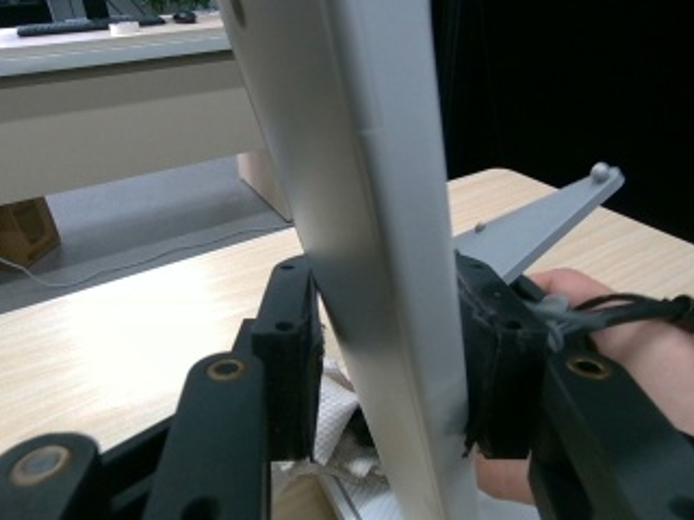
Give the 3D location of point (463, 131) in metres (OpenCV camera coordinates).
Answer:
(0.383, -0.427, 1.563)

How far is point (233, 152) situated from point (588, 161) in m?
1.142

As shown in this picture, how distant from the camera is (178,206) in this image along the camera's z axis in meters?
2.104

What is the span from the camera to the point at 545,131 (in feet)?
4.301

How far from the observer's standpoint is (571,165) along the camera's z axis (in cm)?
126.6

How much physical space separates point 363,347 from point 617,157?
1272 millimetres

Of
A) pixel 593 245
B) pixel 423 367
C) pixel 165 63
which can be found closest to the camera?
pixel 423 367

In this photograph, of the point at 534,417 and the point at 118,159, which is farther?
the point at 118,159

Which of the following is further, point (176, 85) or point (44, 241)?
point (44, 241)

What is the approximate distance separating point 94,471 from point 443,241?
5.1cm

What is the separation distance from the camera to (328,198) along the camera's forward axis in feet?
0.226

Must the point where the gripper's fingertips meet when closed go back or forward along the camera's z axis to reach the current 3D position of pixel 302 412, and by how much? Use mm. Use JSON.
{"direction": "back", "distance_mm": 34}

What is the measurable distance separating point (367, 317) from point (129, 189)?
247.0 cm

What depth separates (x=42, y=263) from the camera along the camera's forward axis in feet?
5.687

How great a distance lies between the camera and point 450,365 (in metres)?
0.073

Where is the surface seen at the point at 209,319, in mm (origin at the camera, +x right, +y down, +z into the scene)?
(-124, 54, 423)

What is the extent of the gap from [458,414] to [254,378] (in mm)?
36

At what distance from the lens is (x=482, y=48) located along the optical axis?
1.409 meters

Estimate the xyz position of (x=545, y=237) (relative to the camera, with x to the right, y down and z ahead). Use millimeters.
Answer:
(67, -8, 159)

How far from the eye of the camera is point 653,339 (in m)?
0.167

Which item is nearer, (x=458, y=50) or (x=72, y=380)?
(x=72, y=380)

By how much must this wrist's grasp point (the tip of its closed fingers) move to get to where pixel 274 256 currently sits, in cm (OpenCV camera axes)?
(-8.7, -1.1, 39.6)

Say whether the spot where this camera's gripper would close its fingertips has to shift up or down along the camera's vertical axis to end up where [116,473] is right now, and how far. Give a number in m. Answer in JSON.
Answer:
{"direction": "down", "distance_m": 0.021}

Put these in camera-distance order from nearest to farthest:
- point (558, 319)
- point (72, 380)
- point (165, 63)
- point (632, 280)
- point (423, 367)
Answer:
point (423, 367)
point (558, 319)
point (72, 380)
point (632, 280)
point (165, 63)

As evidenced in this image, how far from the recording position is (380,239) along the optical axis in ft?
0.194

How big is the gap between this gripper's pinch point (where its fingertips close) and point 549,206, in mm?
91

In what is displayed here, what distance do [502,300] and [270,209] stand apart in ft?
6.647
